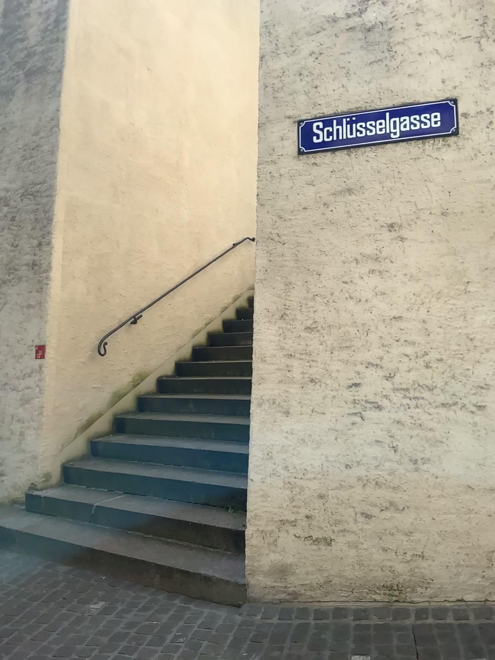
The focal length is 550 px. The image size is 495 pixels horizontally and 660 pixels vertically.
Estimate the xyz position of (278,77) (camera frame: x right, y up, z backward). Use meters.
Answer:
(0.18, 1.54, -3.38)

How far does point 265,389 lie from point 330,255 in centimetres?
86

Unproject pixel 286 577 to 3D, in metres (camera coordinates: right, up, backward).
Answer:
(0.21, -1.39, -3.06)

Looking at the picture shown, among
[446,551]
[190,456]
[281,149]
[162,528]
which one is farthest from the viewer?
[190,456]

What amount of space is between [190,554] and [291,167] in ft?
8.17

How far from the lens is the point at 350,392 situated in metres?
3.06

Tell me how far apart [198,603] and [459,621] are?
1.41m

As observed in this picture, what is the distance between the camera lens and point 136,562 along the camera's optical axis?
3699 millimetres

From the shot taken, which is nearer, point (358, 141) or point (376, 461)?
point (376, 461)

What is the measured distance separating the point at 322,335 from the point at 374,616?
148 cm

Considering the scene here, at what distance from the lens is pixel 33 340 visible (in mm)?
4855

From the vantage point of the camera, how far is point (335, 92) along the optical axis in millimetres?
3270

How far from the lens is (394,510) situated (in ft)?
9.63

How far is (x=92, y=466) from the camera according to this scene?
481 centimetres

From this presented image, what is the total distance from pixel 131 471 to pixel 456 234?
3.20m

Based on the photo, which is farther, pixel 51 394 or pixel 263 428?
pixel 51 394

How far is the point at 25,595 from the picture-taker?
134 inches

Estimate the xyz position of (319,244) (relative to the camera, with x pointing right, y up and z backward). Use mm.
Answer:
(413, 483, -3199)

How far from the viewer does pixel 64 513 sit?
14.3 ft

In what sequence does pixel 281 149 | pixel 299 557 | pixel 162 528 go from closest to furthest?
1. pixel 299 557
2. pixel 281 149
3. pixel 162 528

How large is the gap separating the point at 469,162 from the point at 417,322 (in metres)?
0.92

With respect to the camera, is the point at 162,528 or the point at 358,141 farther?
the point at 162,528

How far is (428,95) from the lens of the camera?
312cm
